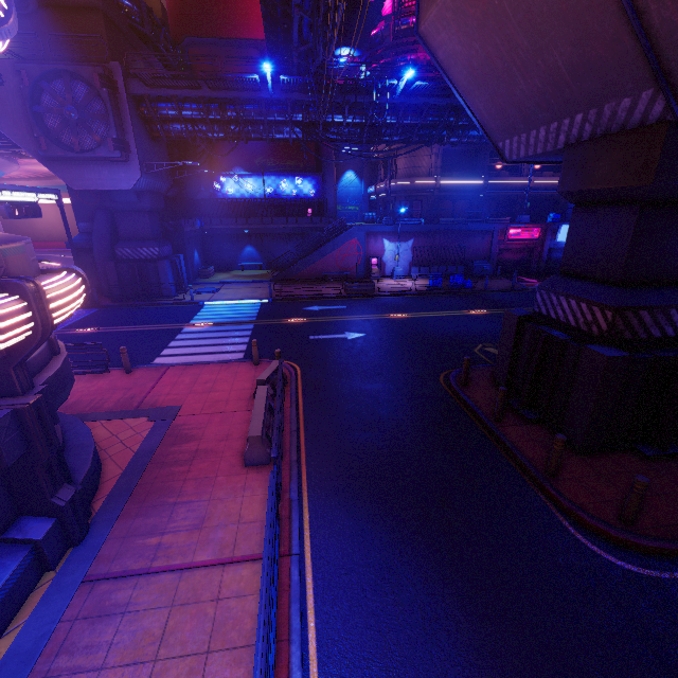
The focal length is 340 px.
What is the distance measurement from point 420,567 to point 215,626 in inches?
137

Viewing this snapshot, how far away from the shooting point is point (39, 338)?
17.4 ft

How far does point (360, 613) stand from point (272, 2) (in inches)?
1237

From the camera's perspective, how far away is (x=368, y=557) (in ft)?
20.6

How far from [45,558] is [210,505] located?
269 centimetres

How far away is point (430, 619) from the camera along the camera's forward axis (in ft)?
17.5

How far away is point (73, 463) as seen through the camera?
7355mm

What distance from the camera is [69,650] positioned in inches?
190

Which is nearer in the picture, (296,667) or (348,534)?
(296,667)

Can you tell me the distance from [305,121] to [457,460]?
21883 millimetres

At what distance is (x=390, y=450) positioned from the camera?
29.8 feet

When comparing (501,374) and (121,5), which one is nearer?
(501,374)

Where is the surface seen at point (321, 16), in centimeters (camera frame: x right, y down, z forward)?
(-61, -1126, 1183)

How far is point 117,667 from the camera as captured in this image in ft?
15.2

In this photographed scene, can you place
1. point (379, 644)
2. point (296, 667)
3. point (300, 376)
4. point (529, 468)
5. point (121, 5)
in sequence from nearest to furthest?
point (296, 667) → point (379, 644) → point (529, 468) → point (300, 376) → point (121, 5)

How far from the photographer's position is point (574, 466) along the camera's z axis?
8.18m

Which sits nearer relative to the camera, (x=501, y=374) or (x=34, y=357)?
(x=34, y=357)

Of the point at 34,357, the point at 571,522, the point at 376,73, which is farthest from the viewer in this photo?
the point at 376,73

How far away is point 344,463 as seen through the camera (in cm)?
863

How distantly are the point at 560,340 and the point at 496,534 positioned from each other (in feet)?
17.5

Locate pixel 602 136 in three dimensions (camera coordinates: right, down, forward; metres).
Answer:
(6.27, -4.83, 8.08)

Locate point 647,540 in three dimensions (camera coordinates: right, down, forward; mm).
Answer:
(5775, 3774, 6340)

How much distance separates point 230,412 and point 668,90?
12433mm
